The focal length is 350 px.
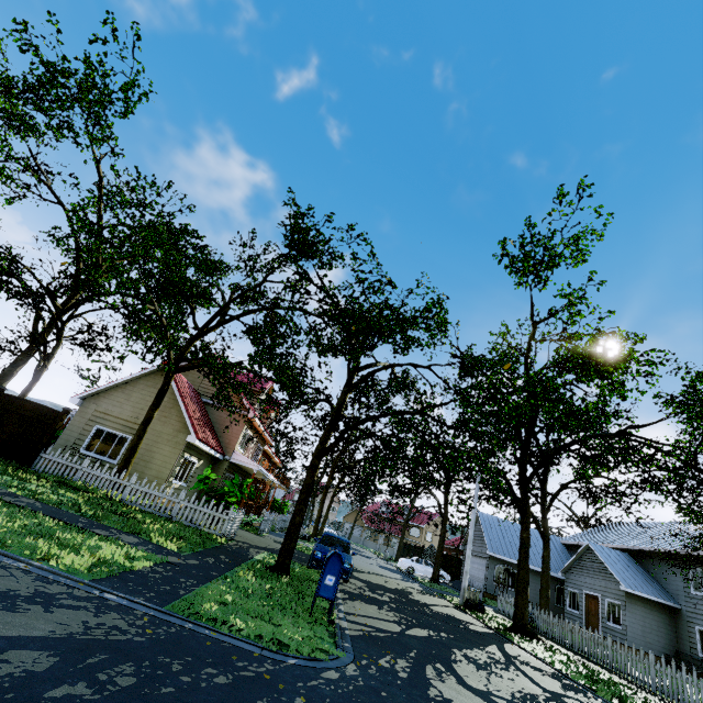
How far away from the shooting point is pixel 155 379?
19125mm

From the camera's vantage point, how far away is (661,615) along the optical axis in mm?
21328

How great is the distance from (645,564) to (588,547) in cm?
332

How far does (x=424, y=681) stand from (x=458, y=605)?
51.7ft

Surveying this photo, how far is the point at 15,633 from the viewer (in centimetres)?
348

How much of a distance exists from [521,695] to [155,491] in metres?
12.5

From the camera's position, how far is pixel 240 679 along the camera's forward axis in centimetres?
401

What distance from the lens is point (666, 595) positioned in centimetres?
2173

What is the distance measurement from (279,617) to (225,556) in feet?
15.9

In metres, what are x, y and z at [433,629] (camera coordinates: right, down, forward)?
(2.43, 8.26, 10.42)

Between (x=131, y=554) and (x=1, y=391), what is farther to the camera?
(x=1, y=391)

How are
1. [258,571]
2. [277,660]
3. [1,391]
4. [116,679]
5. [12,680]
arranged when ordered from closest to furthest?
[12,680] → [116,679] → [277,660] → [258,571] → [1,391]

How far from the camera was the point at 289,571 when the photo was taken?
412 inches

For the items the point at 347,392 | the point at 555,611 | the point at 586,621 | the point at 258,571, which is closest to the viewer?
the point at 258,571

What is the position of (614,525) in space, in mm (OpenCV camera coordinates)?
(24277, 16067, 32438)

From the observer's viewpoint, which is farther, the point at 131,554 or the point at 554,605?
the point at 554,605

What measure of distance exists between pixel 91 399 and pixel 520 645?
22.1 metres

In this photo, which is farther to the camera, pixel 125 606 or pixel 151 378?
pixel 151 378

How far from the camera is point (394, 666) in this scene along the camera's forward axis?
6180 mm

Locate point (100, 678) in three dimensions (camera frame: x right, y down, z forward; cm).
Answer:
(-230, 300, 322)

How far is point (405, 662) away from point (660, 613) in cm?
2527

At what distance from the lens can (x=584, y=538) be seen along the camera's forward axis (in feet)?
101

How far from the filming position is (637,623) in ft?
69.2
